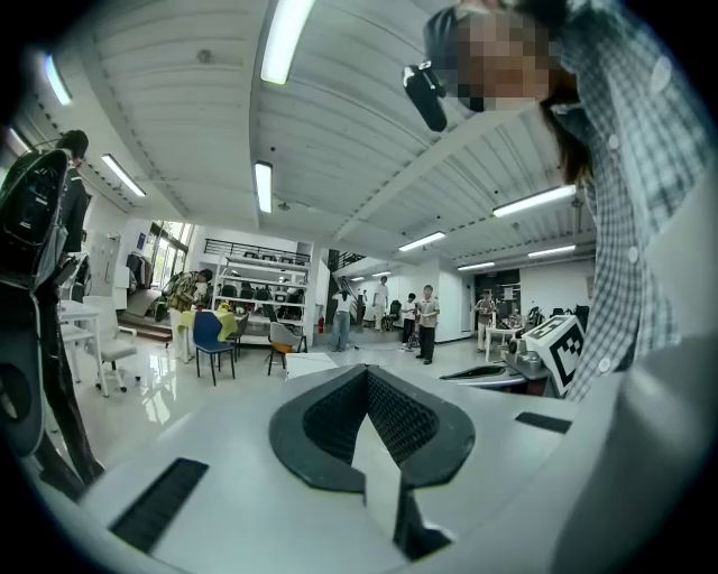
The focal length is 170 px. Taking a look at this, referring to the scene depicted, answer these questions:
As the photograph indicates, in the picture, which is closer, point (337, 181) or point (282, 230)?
point (337, 181)

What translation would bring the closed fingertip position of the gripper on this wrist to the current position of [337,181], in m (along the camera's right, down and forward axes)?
(-0.404, -1.629, 2.175)

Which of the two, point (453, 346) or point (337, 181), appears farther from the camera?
point (453, 346)

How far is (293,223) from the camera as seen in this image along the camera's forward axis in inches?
145.83

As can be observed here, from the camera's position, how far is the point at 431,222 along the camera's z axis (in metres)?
3.25

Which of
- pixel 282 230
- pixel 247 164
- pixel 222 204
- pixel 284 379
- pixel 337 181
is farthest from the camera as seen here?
pixel 282 230

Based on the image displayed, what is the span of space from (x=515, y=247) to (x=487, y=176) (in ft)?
10.69

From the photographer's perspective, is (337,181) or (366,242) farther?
(366,242)

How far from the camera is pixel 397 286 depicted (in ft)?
21.62

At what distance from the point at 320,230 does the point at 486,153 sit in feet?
11.85

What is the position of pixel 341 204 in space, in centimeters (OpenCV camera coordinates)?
(-40.3, -149.7, 291.4)

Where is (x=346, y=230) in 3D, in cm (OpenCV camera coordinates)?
(-39.3, -125.3, 368.0)

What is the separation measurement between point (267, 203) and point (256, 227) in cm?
173.7

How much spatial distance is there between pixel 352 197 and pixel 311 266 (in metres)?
2.02

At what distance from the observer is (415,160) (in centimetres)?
177.4

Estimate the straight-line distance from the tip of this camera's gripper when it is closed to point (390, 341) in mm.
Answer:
5401

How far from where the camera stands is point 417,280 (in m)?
5.85

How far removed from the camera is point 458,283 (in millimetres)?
5601

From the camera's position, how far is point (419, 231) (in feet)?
12.13

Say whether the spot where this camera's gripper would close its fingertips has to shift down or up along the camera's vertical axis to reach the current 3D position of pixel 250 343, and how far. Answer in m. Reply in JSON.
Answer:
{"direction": "down", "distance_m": 1.108}

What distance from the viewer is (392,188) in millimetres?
2261

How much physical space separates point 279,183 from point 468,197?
3038 millimetres

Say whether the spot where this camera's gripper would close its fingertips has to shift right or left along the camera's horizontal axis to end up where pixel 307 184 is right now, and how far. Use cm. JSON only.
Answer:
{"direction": "left", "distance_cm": 88.0}

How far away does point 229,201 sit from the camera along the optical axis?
256.9cm

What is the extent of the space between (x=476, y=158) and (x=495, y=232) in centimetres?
240.4

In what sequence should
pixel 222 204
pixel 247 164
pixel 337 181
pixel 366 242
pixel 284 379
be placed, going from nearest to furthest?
pixel 247 164, pixel 284 379, pixel 337 181, pixel 222 204, pixel 366 242

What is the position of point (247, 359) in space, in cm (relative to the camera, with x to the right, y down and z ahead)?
(-196.1, 123.8, 240.8)
